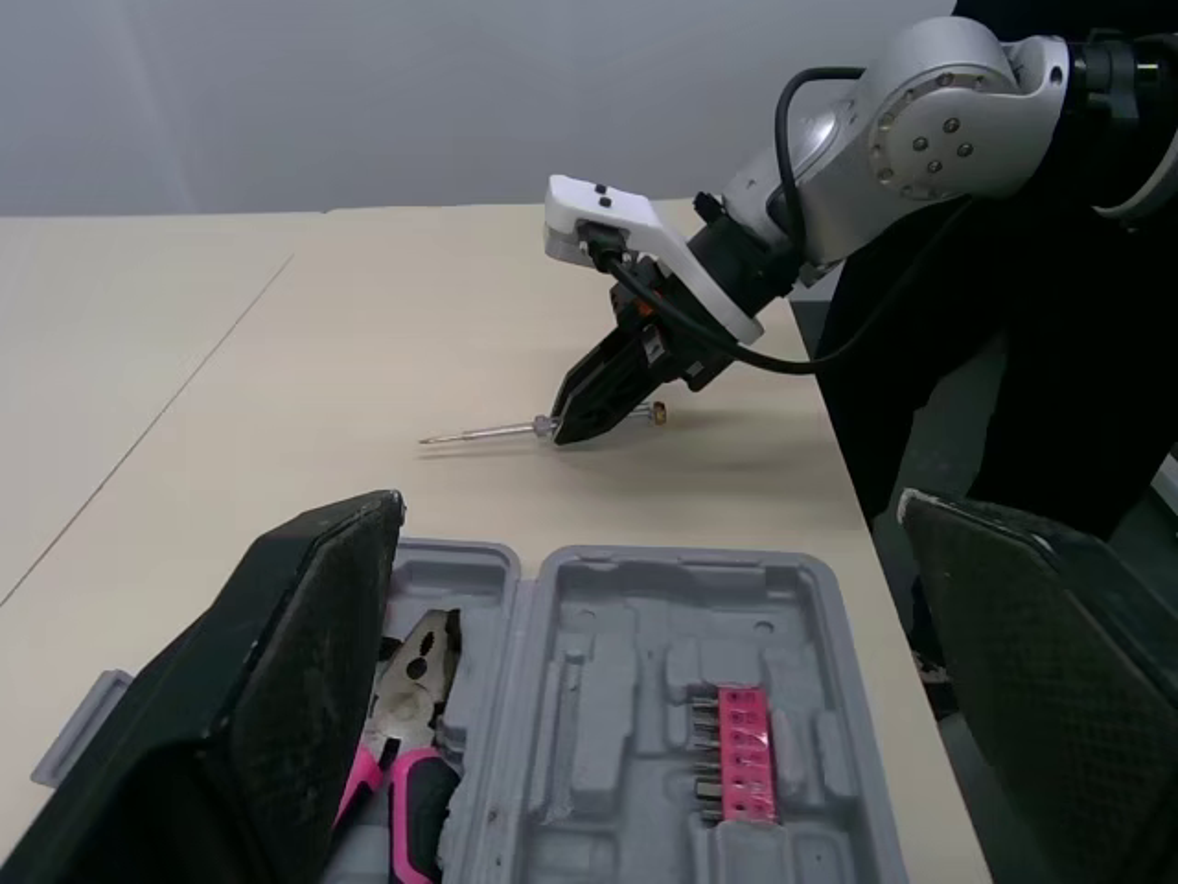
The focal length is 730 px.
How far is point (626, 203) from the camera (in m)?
0.305
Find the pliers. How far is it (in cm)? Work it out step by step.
Position in the image: (411, 691)
Edge pixels: (390, 832), (433, 609)
Apparent size = √((433 − 390)² + (832 − 609)²) = 227 px
Physical size ≈ 8.0 cm
Distance = focal length × physical size ÷ apparent size = 730 × 8.0 ÷ 227 = 25.7 cm
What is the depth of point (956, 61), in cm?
25.4
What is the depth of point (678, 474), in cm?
36.4
